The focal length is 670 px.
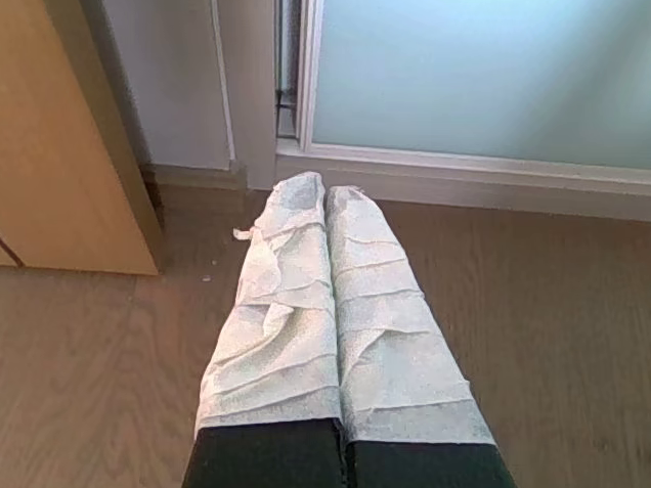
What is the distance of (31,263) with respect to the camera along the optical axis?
668 mm

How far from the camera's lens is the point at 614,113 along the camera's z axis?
63.8 cm

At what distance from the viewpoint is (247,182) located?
75.2cm

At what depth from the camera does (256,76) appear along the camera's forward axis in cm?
57.8

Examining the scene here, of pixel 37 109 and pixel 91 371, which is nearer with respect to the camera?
pixel 37 109

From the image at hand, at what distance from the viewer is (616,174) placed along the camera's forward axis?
738 mm

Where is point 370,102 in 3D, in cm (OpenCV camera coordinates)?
(4.1, -13.5, 63.6)

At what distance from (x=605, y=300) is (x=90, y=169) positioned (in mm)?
559

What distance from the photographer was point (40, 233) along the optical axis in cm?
59.6

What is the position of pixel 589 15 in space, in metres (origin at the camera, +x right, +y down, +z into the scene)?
(0.202, -0.177, 0.528)

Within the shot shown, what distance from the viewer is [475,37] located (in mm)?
552

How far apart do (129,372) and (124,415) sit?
0.144 feet

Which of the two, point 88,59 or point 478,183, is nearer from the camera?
point 88,59

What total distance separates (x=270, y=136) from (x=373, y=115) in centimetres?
10.4

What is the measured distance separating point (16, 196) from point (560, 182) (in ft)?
1.816

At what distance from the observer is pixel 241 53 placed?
1.800 feet

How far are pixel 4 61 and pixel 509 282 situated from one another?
562mm

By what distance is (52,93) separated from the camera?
1.323 feet

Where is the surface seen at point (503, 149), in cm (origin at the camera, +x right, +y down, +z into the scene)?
(18.2, -9.8, 70.5)

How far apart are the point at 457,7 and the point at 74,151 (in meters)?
0.314

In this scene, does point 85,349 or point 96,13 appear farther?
point 85,349
